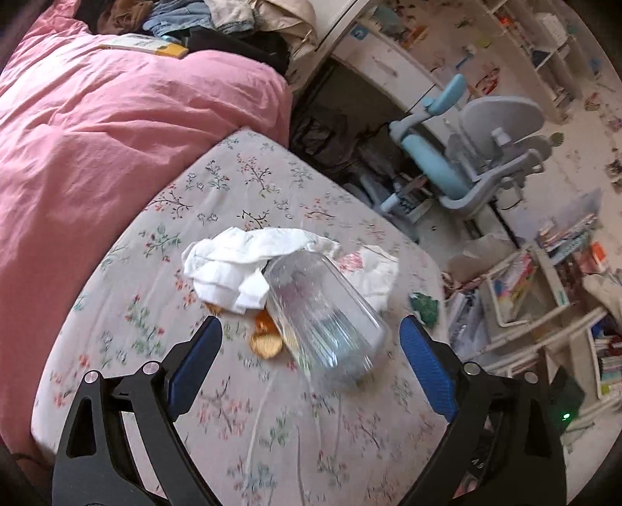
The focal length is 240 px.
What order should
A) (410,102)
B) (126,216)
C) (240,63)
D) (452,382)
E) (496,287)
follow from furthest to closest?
(410,102) → (496,287) → (240,63) → (126,216) → (452,382)

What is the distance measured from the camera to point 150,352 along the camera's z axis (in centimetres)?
14.3

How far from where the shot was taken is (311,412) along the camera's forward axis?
0.19m

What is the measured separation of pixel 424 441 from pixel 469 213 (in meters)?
0.66

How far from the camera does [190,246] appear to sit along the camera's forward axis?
20.8 cm

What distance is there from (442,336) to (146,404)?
0.44 meters

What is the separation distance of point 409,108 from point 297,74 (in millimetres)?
477

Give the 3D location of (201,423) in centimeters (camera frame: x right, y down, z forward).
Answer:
(-8.2, 12.9, 13.4)

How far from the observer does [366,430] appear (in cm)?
20.1

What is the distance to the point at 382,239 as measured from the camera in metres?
0.40

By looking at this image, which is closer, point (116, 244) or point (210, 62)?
point (116, 244)

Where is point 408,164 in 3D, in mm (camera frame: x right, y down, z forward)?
(657, -588, 1409)

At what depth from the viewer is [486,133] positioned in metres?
0.50

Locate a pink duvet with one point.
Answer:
(97, 148)

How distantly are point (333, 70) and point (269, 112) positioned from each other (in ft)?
3.59

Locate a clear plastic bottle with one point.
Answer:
(327, 315)

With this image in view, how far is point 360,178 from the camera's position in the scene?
44.52 inches

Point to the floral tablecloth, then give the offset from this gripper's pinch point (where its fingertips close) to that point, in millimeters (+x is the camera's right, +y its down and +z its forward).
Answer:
[241,424], offset (-54, 102, 20)

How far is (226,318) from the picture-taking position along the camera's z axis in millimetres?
197

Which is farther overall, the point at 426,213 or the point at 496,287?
the point at 426,213
